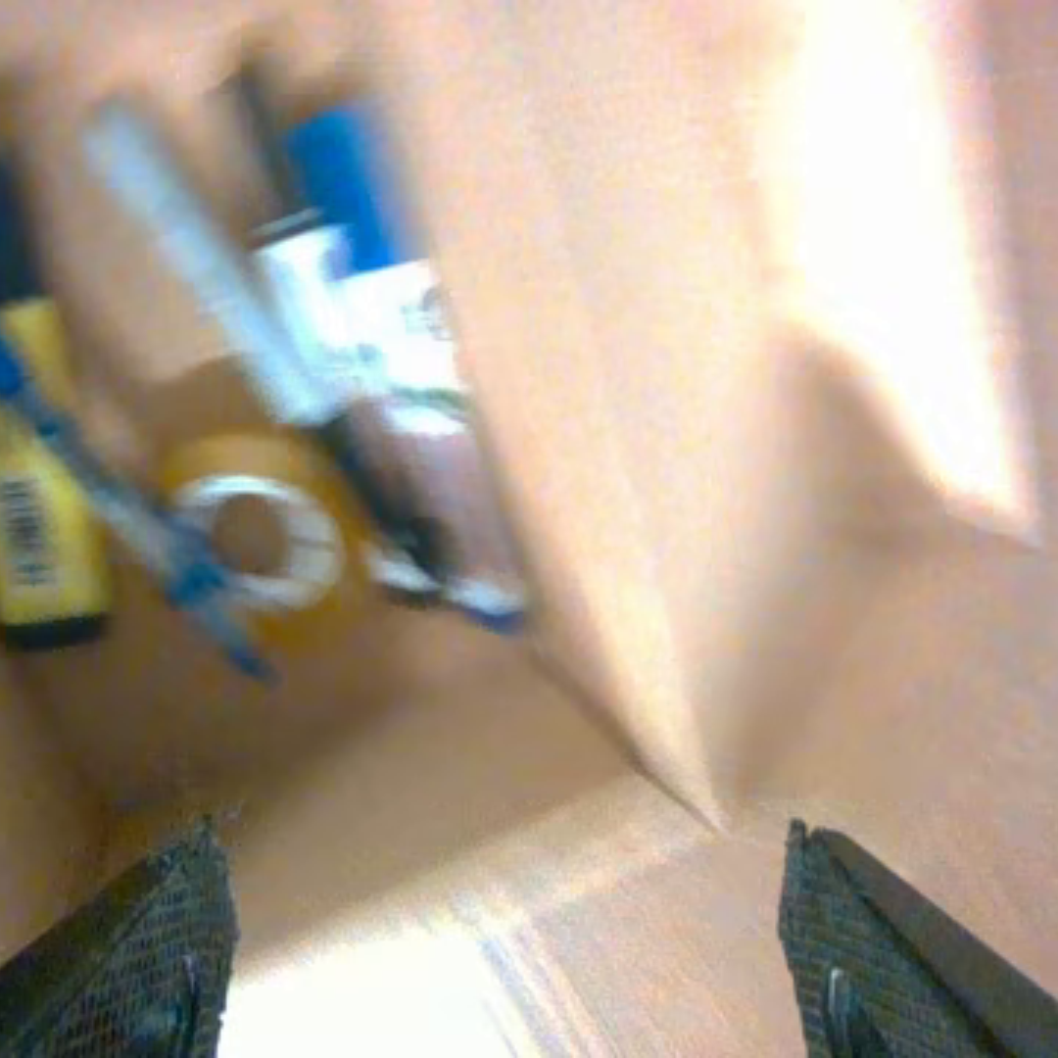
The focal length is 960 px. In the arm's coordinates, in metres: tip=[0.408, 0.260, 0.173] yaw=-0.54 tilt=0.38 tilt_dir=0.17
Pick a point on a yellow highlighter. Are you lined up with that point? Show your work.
Yellow highlighter: at (30, 518)
Going straight down, the gripper lands at: (330, 537)
Offset right in the picture ≈ -0.073 m
Offset up in the picture ≈ 0.011 m
Picture right, in the arm's axes = (cos(yaw), sin(yaw)) = (cos(-0.54), sin(-0.54)) = (0.858, -0.514)
Picture up, in the arm's axes = (-sin(yaw), cos(yaw)) = (0.514, 0.858)
Move = offset right × picture right + offset up × picture up = -0.073 × (0.858, -0.514) + 0.011 × (0.514, 0.858) = (-0.057, 0.047) m
New position = tip + move = (0.408, 0.260) + (-0.057, 0.047) = (0.351, 0.307) m
Length of the move = √((-0.057)² + 0.047²) = 0.074 m
Lined up (within 0.02 m)? 0.074 ≥ 0.02, so no
